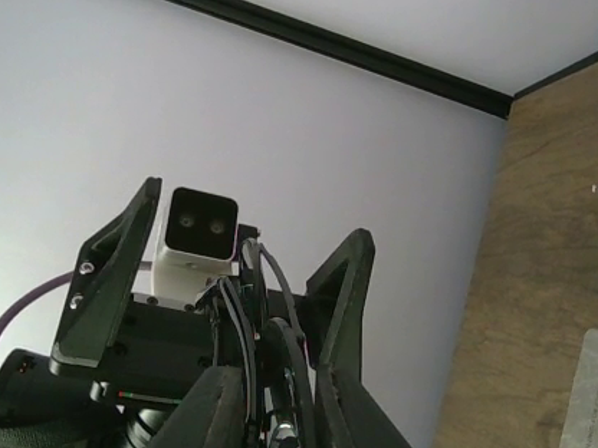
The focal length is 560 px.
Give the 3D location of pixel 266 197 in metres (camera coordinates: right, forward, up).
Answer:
(-0.049, 0.838, 0.040)

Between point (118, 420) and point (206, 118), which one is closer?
point (118, 420)

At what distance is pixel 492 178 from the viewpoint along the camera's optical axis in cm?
91.4

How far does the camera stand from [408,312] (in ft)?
2.852

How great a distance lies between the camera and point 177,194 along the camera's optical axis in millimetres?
325

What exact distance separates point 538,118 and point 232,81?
0.438m

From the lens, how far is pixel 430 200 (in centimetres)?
89.0

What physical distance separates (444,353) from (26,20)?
79.8 centimetres

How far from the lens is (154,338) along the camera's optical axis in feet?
0.848

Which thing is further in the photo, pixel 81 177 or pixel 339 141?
pixel 339 141

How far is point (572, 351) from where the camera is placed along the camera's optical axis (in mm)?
583

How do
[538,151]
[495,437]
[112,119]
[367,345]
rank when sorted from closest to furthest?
1. [495,437]
2. [538,151]
3. [112,119]
4. [367,345]

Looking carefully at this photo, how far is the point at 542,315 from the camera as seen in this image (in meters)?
0.642

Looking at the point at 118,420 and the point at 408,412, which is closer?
the point at 118,420

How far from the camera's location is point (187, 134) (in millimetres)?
821

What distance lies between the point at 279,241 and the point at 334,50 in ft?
0.996

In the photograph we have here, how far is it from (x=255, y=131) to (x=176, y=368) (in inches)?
24.63

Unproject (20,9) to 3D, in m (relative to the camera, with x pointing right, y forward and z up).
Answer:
(-0.407, 0.781, 0.315)

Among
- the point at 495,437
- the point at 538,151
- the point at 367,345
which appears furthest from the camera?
the point at 367,345

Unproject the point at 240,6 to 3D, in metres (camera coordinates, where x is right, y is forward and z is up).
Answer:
(-0.087, 0.820, 0.326)

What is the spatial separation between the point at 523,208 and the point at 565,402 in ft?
0.850

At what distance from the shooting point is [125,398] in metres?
0.252

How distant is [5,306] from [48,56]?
0.363 metres
